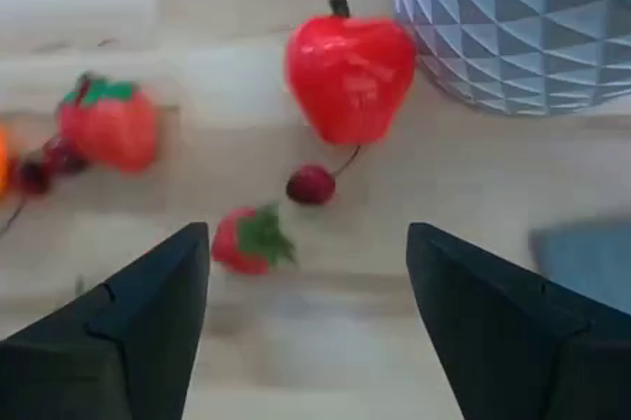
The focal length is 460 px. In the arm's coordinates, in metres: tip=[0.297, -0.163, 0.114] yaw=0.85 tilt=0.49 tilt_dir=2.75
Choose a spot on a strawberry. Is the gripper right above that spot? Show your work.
Strawberry: pixel (248, 239)
Spot straight below the gripper: (339, 223)
Offset right in the picture ≈ -0.040 m
Offset up in the picture ≈ -0.006 m
Picture right, in the arm's axes = (cos(yaw), sin(yaw)) = (cos(0.85), sin(0.85)) = (0.660, 0.751)
Picture up, in the arm's axes = (-sin(yaw), cos(yaw)) = (-0.751, 0.660)
Move = offset right · picture right + offset up · picture up = -0.040 · (0.660, 0.751) + (-0.006) · (-0.751, 0.660) = (-0.022, -0.034) m
Target = tip + move = (0.297, -0.163) + (-0.022, -0.034) = (0.275, -0.197) m
Distance to move = √((-0.022)² + (-0.034)²) = 0.040 m
Lined up (within 0.02 m)? 0.040 ≥ 0.02, so no
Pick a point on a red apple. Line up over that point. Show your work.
Red apple: pixel (350, 72)
Spot straight below the gripper: (339, 223)
Offset right in the picture ≈ 0.007 m
Offset up in the picture ≈ 0.063 m
Picture right, in the arm's axes = (cos(yaw), sin(yaw)) = (cos(0.85), sin(0.85)) = (0.660, 0.751)
Picture up, in the arm's axes = (-sin(yaw), cos(yaw)) = (-0.751, 0.660)
Move = offset right · picture right + offset up · picture up = 0.007 · (0.660, 0.751) + 0.063 · (-0.751, 0.660) = (-0.043, 0.047) m
Target = tip + move = (0.297, -0.163) + (-0.043, 0.047) = (0.254, -0.116) m
Distance to move = √((-0.043)² + 0.047²) = 0.064 m
Lined up before moving (within 0.02 m)? 0.064 ≥ 0.02, so no
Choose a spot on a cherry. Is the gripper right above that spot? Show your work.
Cherry: pixel (309, 184)
Spot straight below the gripper: (339, 223)
Offset right in the picture ≈ -0.014 m
Offset up in the picture ≈ 0.019 m
Picture right, in the arm's axes = (cos(yaw), sin(yaw)) = (cos(0.85), sin(0.85)) = (0.660, 0.751)
Picture up, in the arm's axes = (-sin(yaw), cos(yaw)) = (-0.751, 0.660)
Move = offset right · picture right + offset up · picture up = -0.014 · (0.660, 0.751) + 0.019 · (-0.751, 0.660) = (-0.024, 0.002) m
Target = tip + move = (0.297, -0.163) + (-0.024, 0.002) = (0.273, -0.161) m
Distance to move = √((-0.024)² + 0.002²) = 0.024 m
Lined up (within 0.02 m)? 0.024 ≥ 0.02, so no
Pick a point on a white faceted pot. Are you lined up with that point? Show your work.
White faceted pot: pixel (548, 9)
Spot straight below the gripper: (339, 223)
Offset right in the picture ≈ 0.060 m
Offset up in the picture ≈ 0.061 m
Picture right, in the arm's axes = (cos(yaw), sin(yaw)) = (cos(0.85), sin(0.85)) = (0.660, 0.751)
Picture up, in the arm's axes = (-sin(yaw), cos(yaw)) = (-0.751, 0.660)
Move = offset right · picture right + offset up · picture up = 0.060 · (0.660, 0.751) + 0.061 · (-0.751, 0.660) = (-0.006, 0.085) m
Target = tip + move = (0.297, -0.163) + (-0.006, 0.085) = (0.291, -0.078) m
Distance to move = √((-0.006)² + 0.085²) = 0.085 m
Lined up (within 0.02 m)? 0.085 ≥ 0.02, so no
